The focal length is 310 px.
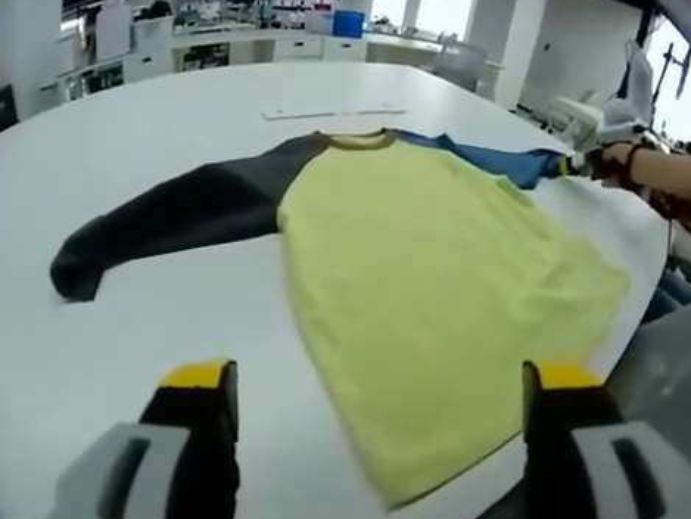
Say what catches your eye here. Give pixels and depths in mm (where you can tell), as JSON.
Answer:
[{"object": "blue sleeve", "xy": [498, 158], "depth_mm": 472}, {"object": "thin pale strip", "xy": [335, 115], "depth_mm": 536}, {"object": "dark grey sleeve", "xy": [173, 214], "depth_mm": 256}, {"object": "white table", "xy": [71, 331]}]

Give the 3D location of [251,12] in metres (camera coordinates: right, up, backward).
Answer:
(-1.891, 4.425, -4.180)

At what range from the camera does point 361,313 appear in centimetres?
22.8

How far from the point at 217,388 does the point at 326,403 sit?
0.103 m

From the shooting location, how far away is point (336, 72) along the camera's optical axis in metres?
0.839

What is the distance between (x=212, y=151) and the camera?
0.397 metres

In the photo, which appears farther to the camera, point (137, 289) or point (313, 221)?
point (313, 221)

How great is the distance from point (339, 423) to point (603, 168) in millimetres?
525

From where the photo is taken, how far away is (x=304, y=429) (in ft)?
0.539

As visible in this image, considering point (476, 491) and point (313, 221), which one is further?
point (313, 221)

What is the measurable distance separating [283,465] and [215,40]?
8.681ft

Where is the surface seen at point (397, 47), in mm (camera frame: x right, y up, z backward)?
(473, 2112, -2567)

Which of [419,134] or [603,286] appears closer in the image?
[603,286]

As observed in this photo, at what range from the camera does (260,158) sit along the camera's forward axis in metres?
0.366

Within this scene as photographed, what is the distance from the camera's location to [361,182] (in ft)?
1.172

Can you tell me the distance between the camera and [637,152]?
11.51 inches

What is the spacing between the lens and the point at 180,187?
0.844 ft

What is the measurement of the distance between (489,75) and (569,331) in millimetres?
4197
